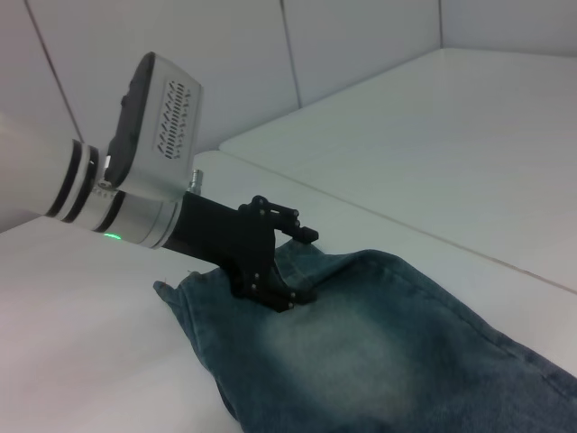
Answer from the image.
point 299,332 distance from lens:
18.6 inches
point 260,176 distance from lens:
31.5 inches
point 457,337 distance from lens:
16.8 inches
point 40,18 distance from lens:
29.5 inches
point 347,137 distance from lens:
34.2 inches
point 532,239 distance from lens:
21.1 inches
